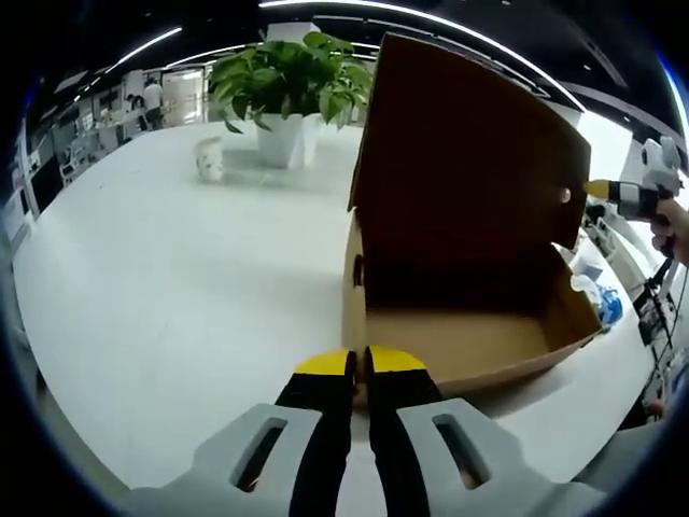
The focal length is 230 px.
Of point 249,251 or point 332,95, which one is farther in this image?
point 332,95

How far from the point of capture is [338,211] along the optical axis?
1.211 ft

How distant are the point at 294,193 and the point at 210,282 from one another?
0.227 metres

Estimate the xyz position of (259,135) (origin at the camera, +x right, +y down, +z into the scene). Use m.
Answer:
(-0.207, -0.251, 0.425)

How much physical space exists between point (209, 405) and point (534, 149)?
37.3 cm

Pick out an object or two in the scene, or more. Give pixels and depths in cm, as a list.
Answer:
- small white cup (210, 158): 36.6 cm
- potted plant (285, 92): 33.4 cm
- cardboard shoe box (463, 339): 21.4 cm

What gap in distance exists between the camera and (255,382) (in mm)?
159

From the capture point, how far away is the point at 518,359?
7.57 inches

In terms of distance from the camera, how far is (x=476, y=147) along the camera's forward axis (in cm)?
16.3

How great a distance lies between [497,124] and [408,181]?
0.320ft

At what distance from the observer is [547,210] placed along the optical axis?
7.51 inches

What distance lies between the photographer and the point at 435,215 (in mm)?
207

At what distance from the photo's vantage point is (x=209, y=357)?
164mm

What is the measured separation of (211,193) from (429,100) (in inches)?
15.71

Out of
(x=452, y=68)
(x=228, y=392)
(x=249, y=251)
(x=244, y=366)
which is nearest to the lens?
(x=452, y=68)

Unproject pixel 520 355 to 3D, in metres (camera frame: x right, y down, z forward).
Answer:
(0.197, 0.125, 0.196)

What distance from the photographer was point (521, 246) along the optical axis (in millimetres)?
224

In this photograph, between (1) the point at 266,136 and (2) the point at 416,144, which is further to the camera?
(1) the point at 266,136
